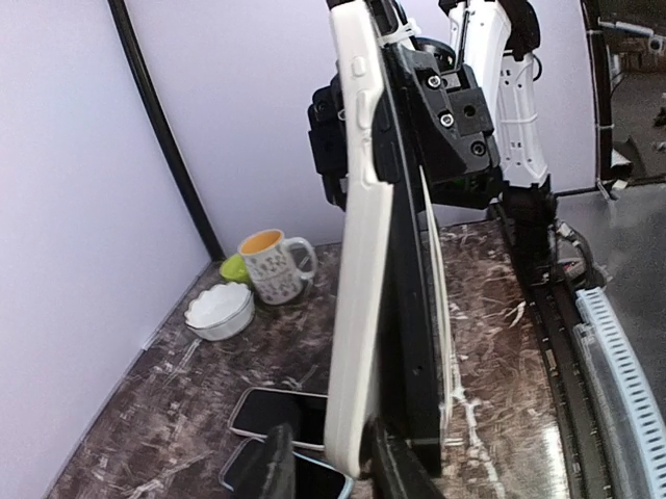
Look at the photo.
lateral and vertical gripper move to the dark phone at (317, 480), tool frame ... left by 1.0 centimetres / down by 27.2 centimetres
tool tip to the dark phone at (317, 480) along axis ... 13.8 centimetres
